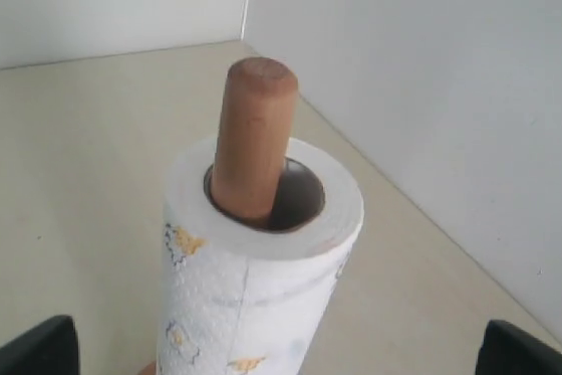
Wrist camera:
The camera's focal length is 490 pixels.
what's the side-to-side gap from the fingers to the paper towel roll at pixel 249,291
left: 1.2 cm
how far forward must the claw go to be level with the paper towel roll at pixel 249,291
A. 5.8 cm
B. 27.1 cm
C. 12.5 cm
A. 5.8 cm
